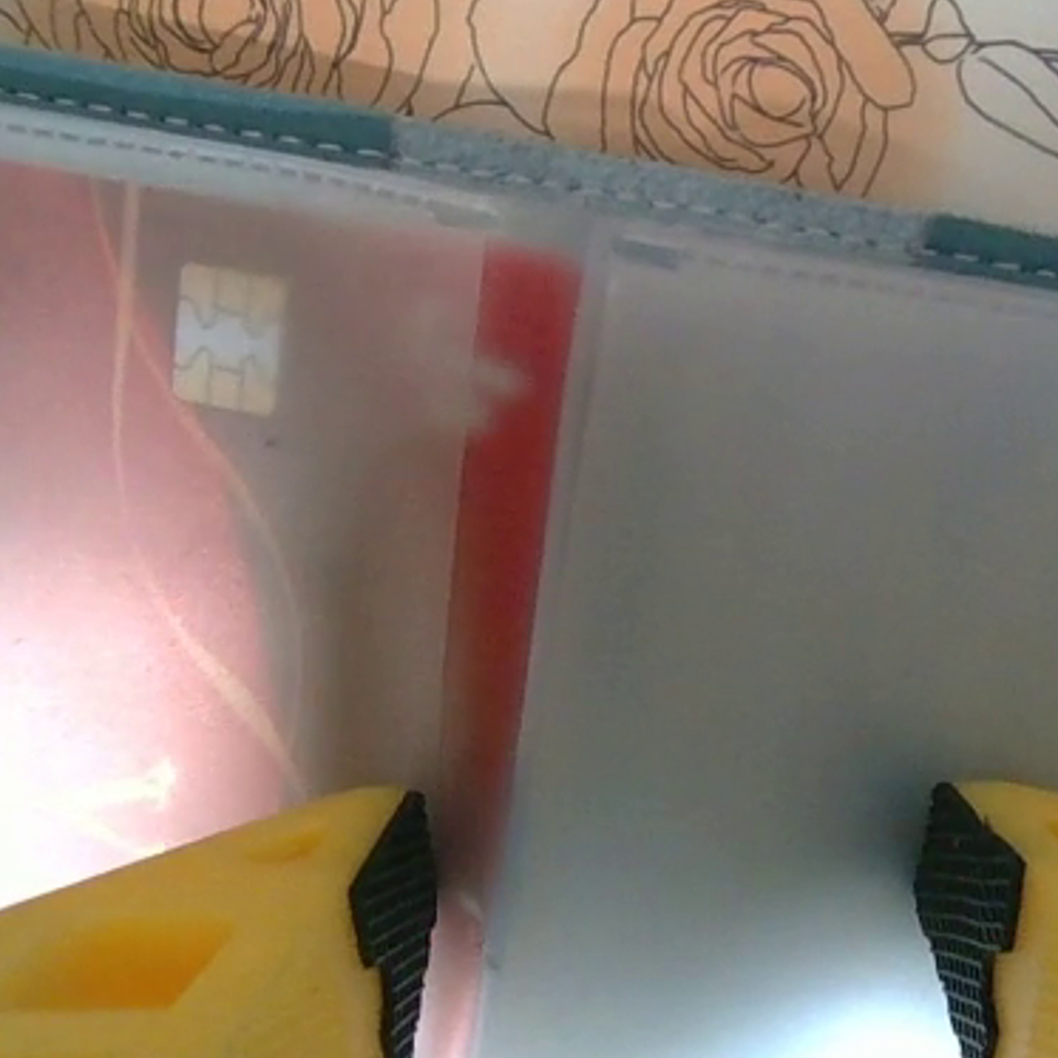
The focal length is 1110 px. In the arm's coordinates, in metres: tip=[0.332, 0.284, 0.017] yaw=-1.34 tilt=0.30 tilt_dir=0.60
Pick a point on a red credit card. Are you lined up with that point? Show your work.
Red credit card: pixel (219, 452)
Spot straight below the gripper: (686, 832)
Gap right in the image ≈ -0.035 m
Gap up in the image ≈ 0.034 m
Image right, in the arm's axes = (cos(yaw), sin(yaw)) = (cos(-1.34), sin(-1.34)) = (0.229, -0.973)
Image up, in the arm's axes = (-sin(yaw), cos(yaw)) = (0.973, 0.229)
Move = gap right × image right + gap up × image up = -0.035 × (0.229, -0.973) + 0.034 × (0.973, 0.229) = (0.025, 0.042) m
Goal = tip + move = (0.332, 0.284) + (0.025, 0.042) = (0.357, 0.326) m
Distance to move = √(0.025² + 0.042²) = 0.049 m
Lined up (within 0.02 m)? 0.049 ≥ 0.02, so no
